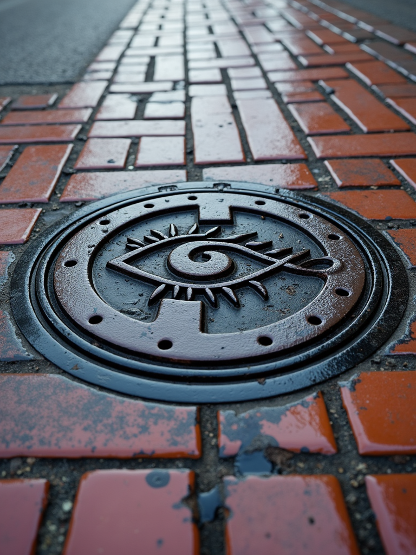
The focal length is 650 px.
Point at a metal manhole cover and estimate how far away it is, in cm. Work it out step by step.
Position in the image: (208, 294)
Edges: (12, 296), (405, 288)
Size in pixels = sqrt((405 - 12)**2 + (296 - 288)**2) = 393 px
Actual size ~ 54.2 cm
Depth = focal length * actual size / size in pixels = 650 * 54.2 / 393 = 89.6 cm
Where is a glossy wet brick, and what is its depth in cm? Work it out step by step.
Position in the image: (279, 428)
Edges: (219, 432), (330, 425)
Size in pixels = sqrt((330 - 219)**2 + (432 - 425)**2) = 111 px
Actual size ~ 12.7 cm
Depth = focal length * actual size / size in pixels = 650 * 12.7 / 111 = 74.4 cm
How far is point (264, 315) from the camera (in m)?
0.859
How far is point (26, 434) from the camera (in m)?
0.747
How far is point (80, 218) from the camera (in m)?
1.075
